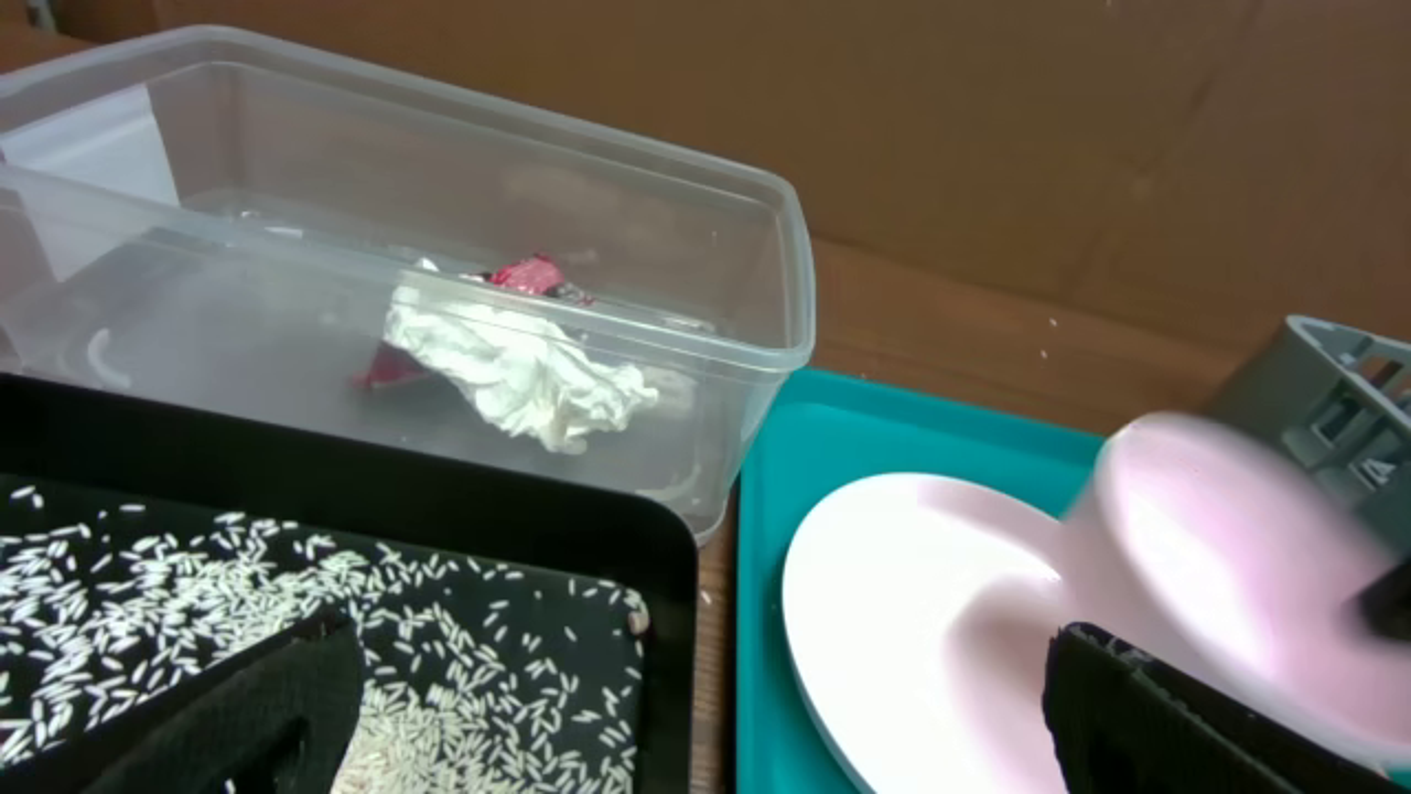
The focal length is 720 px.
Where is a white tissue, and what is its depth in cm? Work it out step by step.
Pixel: (552, 395)
Edges: (393, 306), (623, 427)
Size in pixels = √((623 - 393)² + (427 - 306)²) = 260 px
Real size ≈ 9.2 cm
Depth = focal length · real size / size in pixels = 720 · 9.2 / 260 = 25.5 cm
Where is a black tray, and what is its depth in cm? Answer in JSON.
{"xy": [95, 440], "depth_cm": 24.8}
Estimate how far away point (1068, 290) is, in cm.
62.1
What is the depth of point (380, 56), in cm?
56.4
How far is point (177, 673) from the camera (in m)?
0.22
